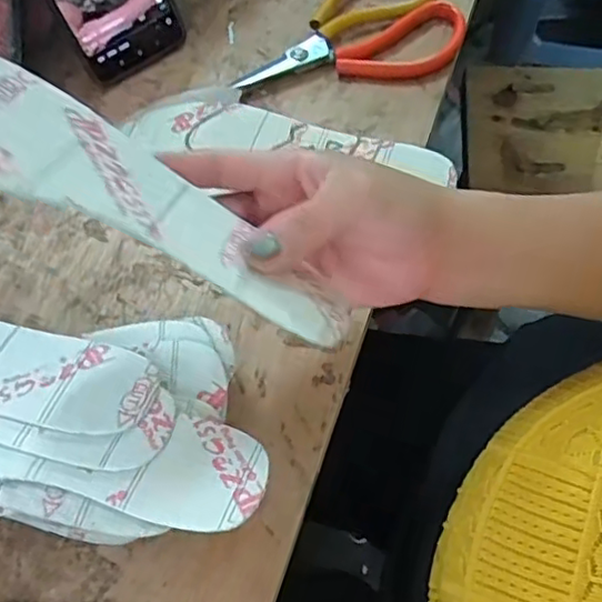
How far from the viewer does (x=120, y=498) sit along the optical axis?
11.54 inches

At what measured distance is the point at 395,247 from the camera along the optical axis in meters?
0.316

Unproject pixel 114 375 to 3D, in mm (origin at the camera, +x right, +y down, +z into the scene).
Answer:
(-91, 38, 330)

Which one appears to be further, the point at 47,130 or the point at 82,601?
the point at 82,601

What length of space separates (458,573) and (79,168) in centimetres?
26.7

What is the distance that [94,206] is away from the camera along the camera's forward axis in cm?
25.8

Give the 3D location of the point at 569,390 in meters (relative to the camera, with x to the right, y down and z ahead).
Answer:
(0.157, 0.053, 0.368)

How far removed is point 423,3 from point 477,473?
34.6cm

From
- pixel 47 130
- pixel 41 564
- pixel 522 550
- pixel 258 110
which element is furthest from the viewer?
pixel 258 110

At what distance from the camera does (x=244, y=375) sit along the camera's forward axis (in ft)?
1.248

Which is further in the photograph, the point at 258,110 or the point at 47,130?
the point at 258,110

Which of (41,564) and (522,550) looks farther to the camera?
(41,564)

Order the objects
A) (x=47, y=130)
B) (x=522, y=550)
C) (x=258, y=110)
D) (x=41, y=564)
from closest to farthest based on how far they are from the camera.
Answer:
(x=47, y=130)
(x=522, y=550)
(x=41, y=564)
(x=258, y=110)

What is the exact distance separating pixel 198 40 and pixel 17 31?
0.400 ft

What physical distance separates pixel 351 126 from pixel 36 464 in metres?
0.300

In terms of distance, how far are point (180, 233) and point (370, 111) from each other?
24.2 centimetres

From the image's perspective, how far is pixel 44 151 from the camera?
0.263 m

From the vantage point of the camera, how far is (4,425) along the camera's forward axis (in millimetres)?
314

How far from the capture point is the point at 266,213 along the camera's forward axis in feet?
1.066

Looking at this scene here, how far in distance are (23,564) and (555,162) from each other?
2.212 feet

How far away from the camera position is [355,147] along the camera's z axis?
44.8cm

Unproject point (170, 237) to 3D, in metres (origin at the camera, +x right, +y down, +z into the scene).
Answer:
(-0.052, -0.025, 0.269)

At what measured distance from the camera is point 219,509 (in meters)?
0.288
